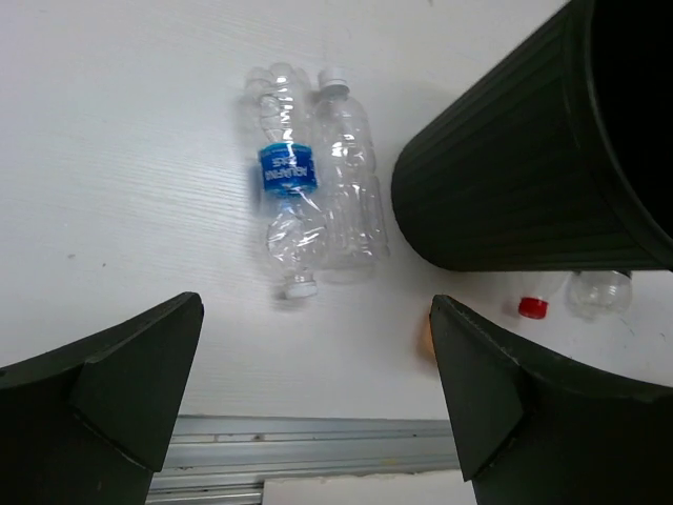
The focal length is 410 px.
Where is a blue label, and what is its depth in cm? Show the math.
Pixel: (288, 173)
Edges: (284, 143), (291, 194)
Apparent size = √((291 − 284)² + (194 − 143)²) = 51 px
Physical size ≈ 4.8 cm
Depth = focal length × physical size / apparent size = 410 × 4.8 / 51 = 38.6 cm
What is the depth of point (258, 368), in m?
0.41
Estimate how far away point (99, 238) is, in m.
0.37
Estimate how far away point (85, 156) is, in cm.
37.6
